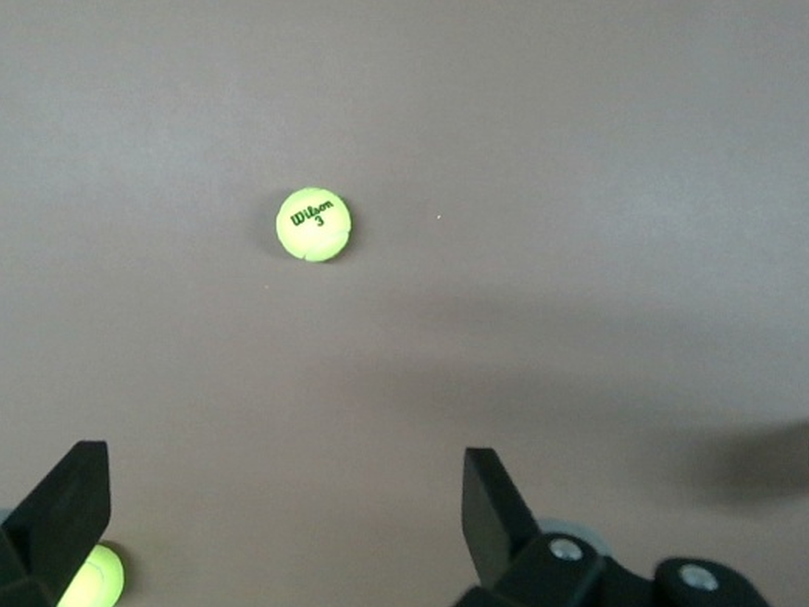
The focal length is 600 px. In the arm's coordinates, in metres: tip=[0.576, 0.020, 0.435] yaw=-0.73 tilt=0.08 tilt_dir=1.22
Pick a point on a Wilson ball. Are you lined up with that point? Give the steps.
Wilson ball: pixel (312, 222)
Where the gripper would land: (329, 311)
Gap right in the picture ≈ -0.012 m
Gap up in the picture ≈ 0.086 m
Picture right, in the arm's axes = (cos(yaw), sin(yaw)) = (cos(-0.73), sin(-0.73)) = (0.745, -0.667)
Picture up, in the arm's axes = (-sin(yaw), cos(yaw)) = (0.667, 0.745)
Move = gap right × picture right + gap up × picture up = -0.012 × (0.745, -0.667) + 0.086 × (0.667, 0.745) = (0.048, 0.072) m
New position = tip + move = (0.576, 0.020) + (0.048, 0.072) = (0.624, 0.092) m
Length of the move = √(0.048² + 0.072²) = 0.087 m
Lined up (within 0.02 m)? 0.087 ≥ 0.02, so no
